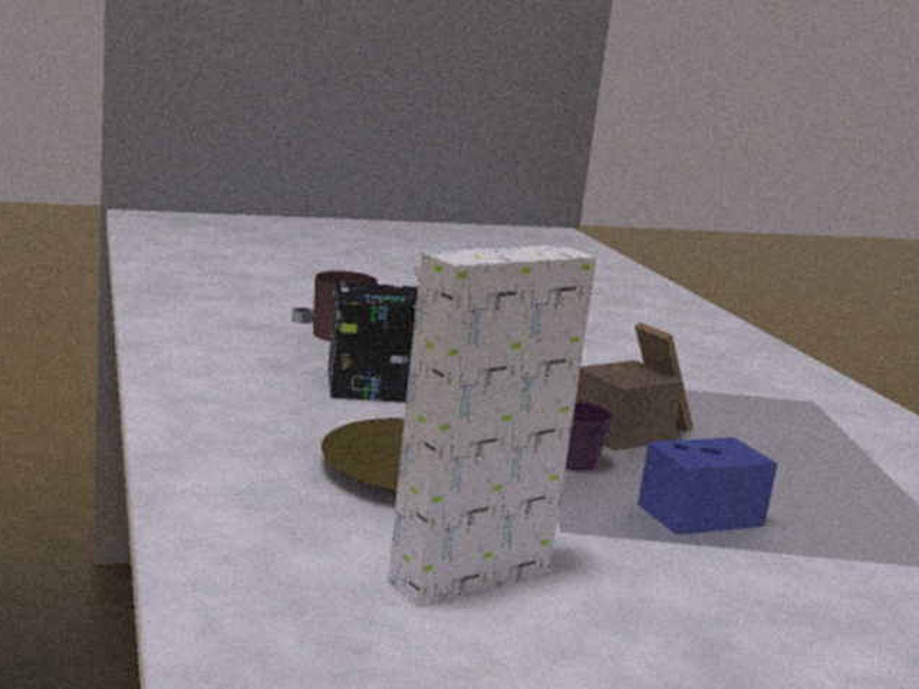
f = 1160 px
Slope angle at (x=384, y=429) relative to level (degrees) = 20
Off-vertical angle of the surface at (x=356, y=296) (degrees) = 90
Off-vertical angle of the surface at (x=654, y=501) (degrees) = 0
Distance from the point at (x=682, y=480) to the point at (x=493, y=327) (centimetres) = 27
